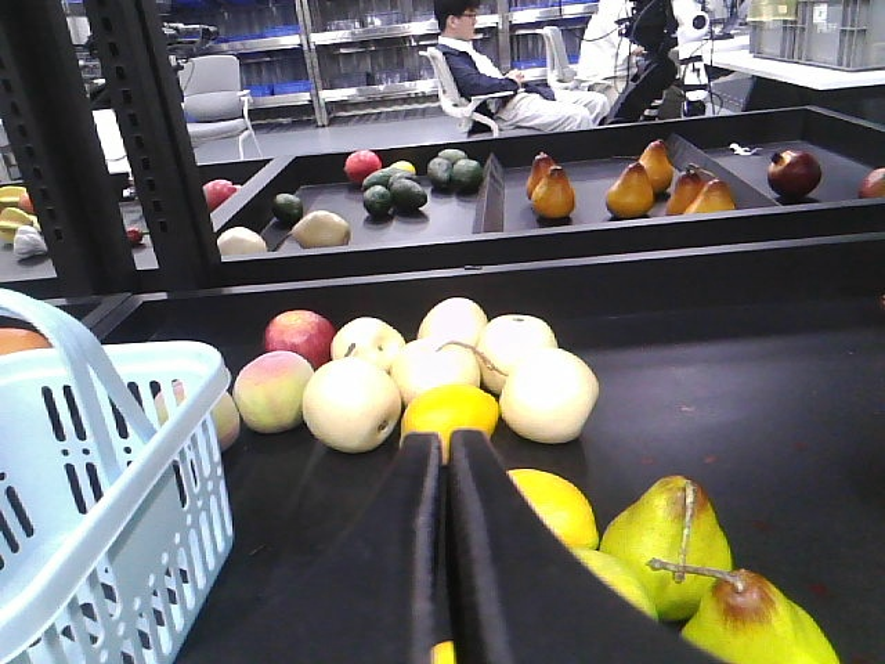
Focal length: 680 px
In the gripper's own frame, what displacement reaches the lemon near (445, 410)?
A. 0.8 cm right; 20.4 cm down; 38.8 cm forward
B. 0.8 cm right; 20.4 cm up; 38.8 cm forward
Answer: A. 0.8 cm right; 20.4 cm down; 38.8 cm forward
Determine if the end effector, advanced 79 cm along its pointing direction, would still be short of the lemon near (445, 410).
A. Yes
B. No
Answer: B. No
